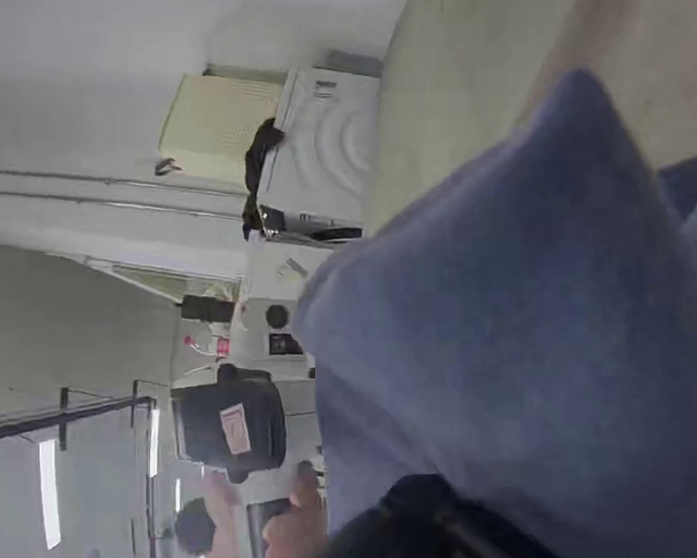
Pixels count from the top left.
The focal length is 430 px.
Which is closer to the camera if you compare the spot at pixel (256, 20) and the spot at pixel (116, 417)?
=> spot at pixel (256, 20)
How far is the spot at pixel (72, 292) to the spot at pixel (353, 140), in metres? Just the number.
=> 4.30
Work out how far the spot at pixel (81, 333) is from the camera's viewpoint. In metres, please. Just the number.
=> 4.28
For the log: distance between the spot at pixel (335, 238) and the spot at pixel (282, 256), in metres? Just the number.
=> 0.20
